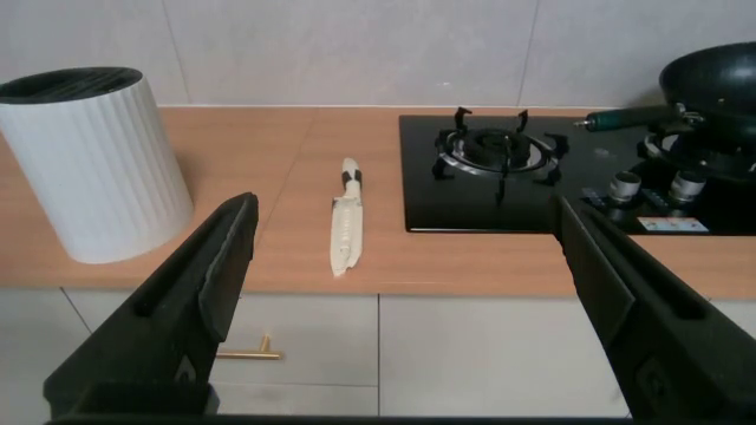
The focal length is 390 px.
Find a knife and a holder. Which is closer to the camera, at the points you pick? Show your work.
Knife: at (344, 217), depth: about 52.0 cm
Holder: at (91, 162), depth: about 41.2 cm
Depths: 41.2 < 52.0
Closer to the camera: holder
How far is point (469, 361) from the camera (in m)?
0.586
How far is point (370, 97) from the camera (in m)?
0.960
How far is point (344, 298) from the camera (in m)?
0.509
